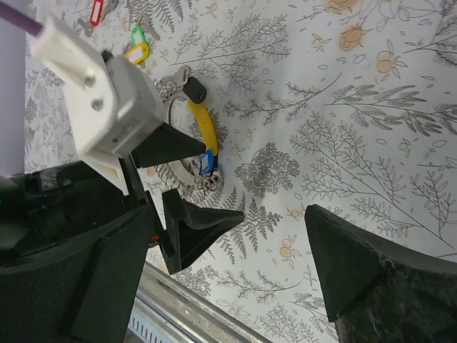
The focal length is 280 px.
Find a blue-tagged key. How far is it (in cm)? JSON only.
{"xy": [207, 160], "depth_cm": 32.3}
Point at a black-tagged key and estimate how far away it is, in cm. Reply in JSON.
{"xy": [194, 89], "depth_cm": 33.2}
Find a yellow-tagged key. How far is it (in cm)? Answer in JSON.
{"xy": [138, 53], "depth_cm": 38.9}
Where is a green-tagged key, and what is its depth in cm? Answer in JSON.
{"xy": [138, 37], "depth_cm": 38.9}
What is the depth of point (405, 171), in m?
0.223
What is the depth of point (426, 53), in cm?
20.9
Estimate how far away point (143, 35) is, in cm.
38.7
